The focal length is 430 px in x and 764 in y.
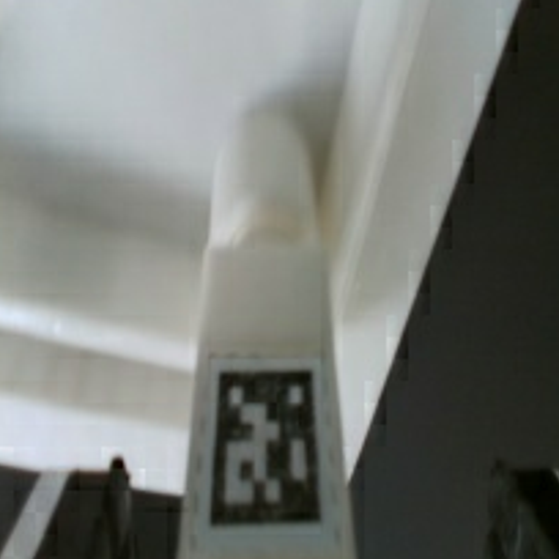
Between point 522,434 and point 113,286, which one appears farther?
point 522,434

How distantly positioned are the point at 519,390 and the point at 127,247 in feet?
0.56

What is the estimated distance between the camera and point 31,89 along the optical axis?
0.417 ft

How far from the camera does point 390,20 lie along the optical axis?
0.11 metres

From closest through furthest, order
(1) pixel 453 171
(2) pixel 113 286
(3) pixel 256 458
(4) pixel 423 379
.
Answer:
(3) pixel 256 458, (1) pixel 453 171, (2) pixel 113 286, (4) pixel 423 379

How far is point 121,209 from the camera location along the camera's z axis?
14.4 cm

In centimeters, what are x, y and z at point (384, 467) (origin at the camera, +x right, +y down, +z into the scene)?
(5.1, 5.1, 21.0)

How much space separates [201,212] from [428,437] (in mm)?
124

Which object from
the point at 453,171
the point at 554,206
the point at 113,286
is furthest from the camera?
the point at 554,206

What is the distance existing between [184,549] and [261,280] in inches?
1.54

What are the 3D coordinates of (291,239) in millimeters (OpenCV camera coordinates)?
(3, -6, 115)

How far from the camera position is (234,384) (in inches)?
3.54

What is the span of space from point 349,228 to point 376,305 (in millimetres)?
19

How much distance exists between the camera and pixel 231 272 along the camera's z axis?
103 mm

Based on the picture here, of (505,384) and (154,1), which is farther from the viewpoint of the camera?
(505,384)

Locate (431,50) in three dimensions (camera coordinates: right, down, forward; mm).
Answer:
(36, -30, 101)

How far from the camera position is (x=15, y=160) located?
0.14m

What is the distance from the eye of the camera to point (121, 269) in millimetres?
139

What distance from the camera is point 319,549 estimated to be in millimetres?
76

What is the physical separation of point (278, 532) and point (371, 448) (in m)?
0.14

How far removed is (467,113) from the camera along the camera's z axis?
0.11 metres

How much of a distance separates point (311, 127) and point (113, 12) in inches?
2.37

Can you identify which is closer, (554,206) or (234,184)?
(234,184)
